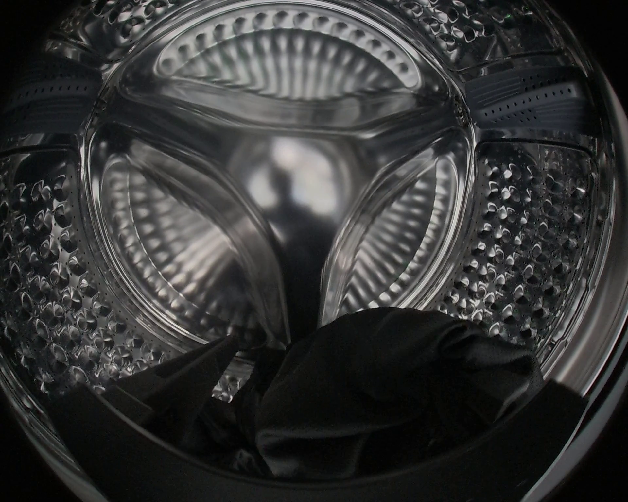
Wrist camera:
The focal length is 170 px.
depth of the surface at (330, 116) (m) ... 0.111
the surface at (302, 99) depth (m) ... 0.099
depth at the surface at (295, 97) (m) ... 0.097
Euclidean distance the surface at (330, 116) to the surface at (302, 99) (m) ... 0.026
